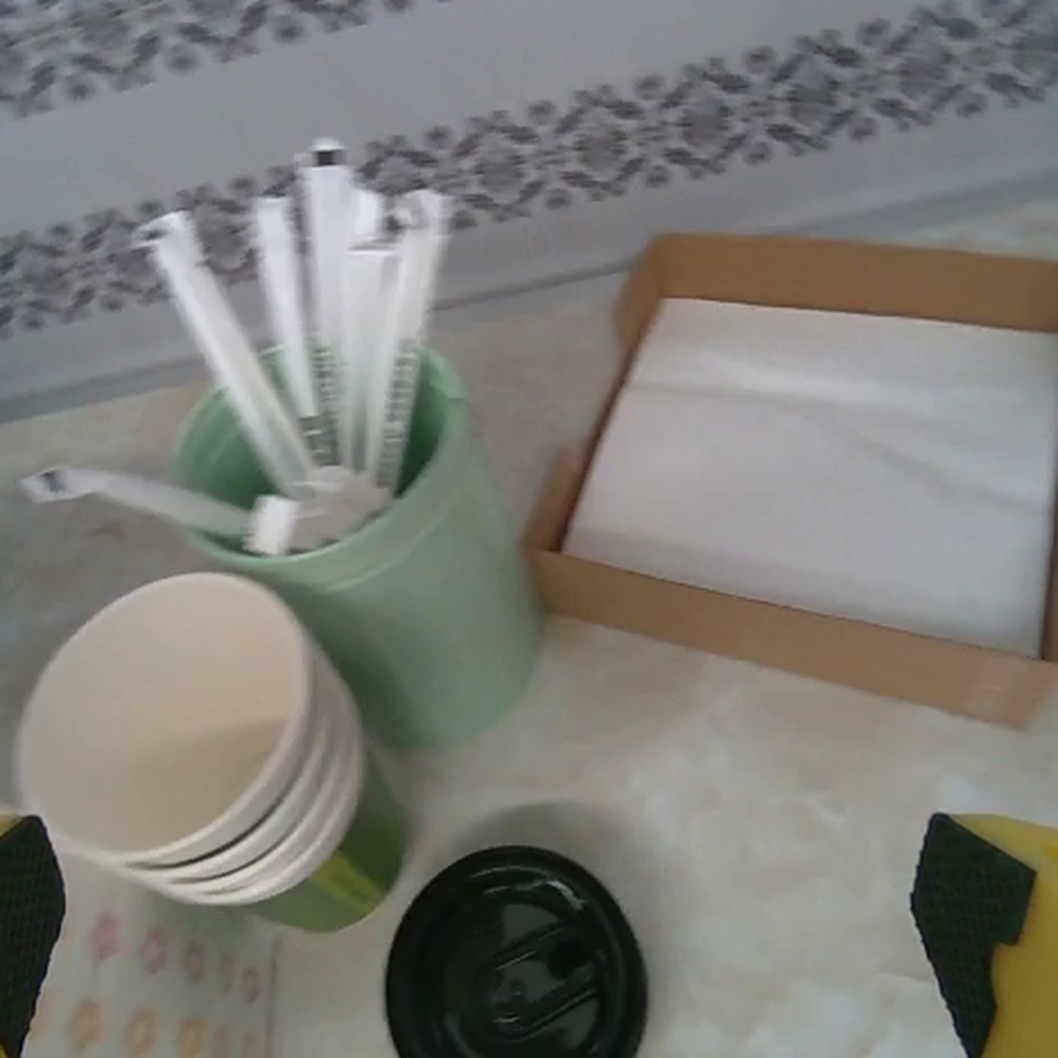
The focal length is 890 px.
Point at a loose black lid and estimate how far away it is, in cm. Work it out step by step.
Pixel: (512, 959)
Opposite edges: (389, 951), (638, 951)
Apparent span = 638 - 389 = 249 px
Real span ~ 8.7 cm
Distance from the camera = focal length * real span / apparent span = 890 * 8.7 / 249 = 31.1 cm
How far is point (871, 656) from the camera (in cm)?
34.1
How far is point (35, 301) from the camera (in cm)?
57.8
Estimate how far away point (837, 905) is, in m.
0.324
